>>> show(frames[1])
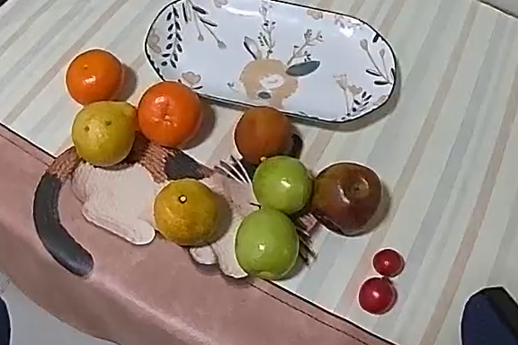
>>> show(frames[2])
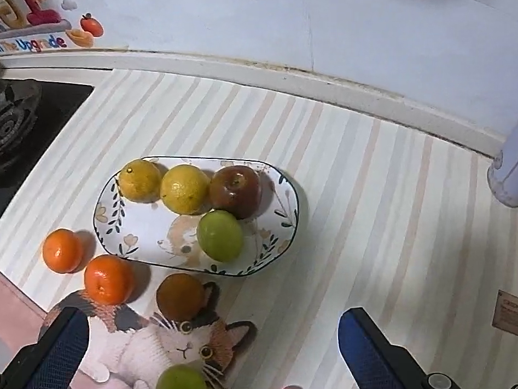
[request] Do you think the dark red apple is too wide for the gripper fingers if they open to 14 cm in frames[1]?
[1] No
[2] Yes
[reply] 1
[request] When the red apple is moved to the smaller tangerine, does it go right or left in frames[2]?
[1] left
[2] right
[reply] 1
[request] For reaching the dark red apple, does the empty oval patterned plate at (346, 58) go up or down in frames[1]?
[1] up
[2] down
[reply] 2
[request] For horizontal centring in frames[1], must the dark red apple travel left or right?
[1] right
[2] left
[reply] 2
